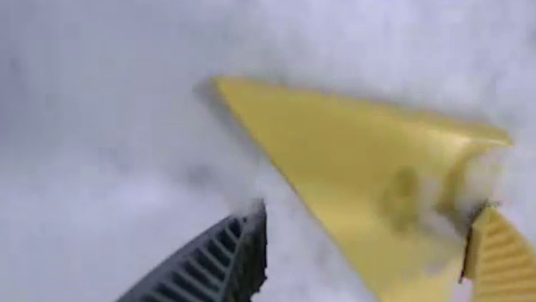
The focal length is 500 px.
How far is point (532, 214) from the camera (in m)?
0.137
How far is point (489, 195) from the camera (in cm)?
13.2
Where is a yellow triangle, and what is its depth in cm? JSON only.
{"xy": [363, 162], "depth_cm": 12.6}
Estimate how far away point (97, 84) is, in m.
0.122
